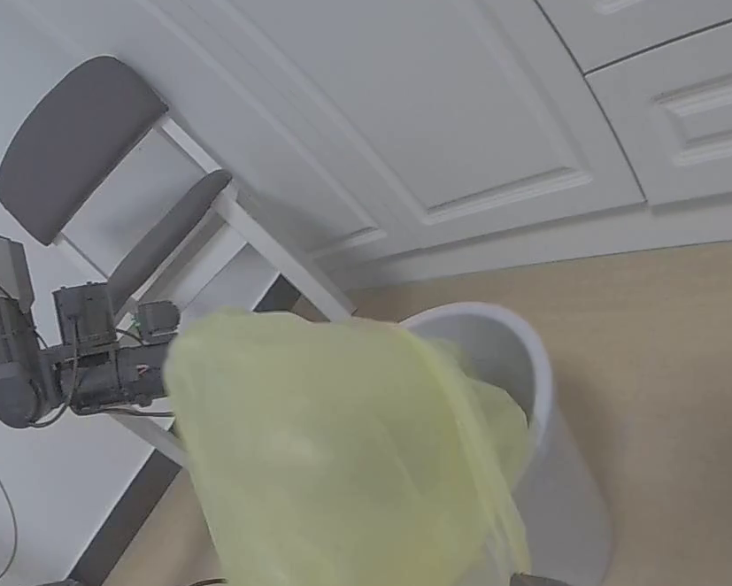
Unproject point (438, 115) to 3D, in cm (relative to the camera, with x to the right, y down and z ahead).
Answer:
(9.9, -23.4, 60.2)

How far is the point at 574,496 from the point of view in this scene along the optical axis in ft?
0.930

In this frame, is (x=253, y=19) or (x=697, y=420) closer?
(x=697, y=420)

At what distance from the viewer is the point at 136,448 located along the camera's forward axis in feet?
3.295

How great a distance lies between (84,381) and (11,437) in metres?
0.737

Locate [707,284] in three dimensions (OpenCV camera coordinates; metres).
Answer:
(0.408, -0.021, 0.495)

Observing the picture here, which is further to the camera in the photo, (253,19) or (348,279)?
(348,279)

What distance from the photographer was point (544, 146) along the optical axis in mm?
559

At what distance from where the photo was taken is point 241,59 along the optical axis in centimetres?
66.9

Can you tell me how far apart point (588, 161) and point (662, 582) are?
455mm

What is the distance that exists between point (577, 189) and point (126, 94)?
0.787 metres

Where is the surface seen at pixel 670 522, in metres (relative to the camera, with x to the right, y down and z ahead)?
(0.281, 0.192, 0.346)

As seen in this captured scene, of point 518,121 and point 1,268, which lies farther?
point 518,121

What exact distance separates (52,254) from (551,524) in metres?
1.093

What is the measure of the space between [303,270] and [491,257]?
0.341 m

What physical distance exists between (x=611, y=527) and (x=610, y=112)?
1.384 feet

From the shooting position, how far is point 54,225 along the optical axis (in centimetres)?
80.1

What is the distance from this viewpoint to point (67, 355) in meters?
0.385

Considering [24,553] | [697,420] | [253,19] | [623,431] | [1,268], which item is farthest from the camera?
[24,553]

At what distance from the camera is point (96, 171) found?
2.606 feet

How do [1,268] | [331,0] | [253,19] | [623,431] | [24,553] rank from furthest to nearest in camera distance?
[24,553]
[253,19]
[331,0]
[623,431]
[1,268]

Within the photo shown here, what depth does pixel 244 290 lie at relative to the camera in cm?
124.7

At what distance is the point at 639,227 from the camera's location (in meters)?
0.576
